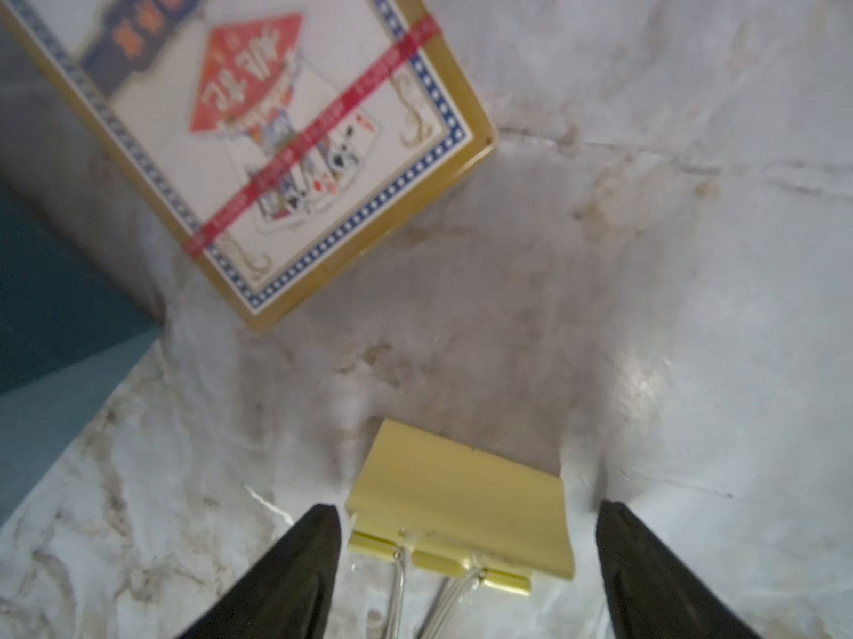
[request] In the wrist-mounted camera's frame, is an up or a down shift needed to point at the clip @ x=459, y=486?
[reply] Up.
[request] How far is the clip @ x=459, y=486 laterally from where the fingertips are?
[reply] 0.003 m left.
